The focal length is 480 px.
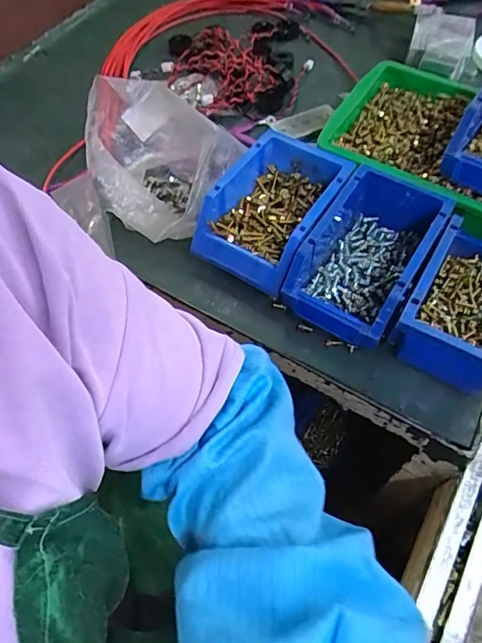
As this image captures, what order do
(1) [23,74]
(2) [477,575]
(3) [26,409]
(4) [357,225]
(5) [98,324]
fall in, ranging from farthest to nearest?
(1) [23,74], (4) [357,225], (2) [477,575], (5) [98,324], (3) [26,409]

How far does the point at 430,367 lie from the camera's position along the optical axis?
0.446m

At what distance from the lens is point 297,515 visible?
0.863 ft

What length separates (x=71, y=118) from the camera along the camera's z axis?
0.693 meters

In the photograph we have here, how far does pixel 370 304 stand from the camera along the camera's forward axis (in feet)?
1.600

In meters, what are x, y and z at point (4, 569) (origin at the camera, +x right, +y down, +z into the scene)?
(-0.097, 0.101, 0.198)

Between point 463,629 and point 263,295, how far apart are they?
325mm

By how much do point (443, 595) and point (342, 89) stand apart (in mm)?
623

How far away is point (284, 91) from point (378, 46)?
21.0cm

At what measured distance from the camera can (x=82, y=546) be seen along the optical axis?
0.753ft

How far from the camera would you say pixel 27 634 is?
0.197 metres

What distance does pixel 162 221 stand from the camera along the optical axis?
1.724 ft

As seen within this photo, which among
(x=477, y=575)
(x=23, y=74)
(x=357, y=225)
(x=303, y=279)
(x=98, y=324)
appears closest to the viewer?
(x=98, y=324)

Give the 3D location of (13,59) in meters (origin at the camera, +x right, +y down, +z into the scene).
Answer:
(-0.341, -0.392, 0.725)

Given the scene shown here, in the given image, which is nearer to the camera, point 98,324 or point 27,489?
point 27,489

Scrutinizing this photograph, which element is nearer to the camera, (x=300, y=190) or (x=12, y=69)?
(x=300, y=190)

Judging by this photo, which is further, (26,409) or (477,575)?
(477,575)

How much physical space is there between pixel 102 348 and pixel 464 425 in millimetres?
342

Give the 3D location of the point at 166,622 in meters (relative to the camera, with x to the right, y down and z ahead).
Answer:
(-0.059, 0.239, 0.384)

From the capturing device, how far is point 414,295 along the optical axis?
0.420 meters

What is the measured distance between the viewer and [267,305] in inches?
19.52

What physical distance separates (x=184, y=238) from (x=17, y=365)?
0.358 m

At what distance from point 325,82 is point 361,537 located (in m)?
0.634
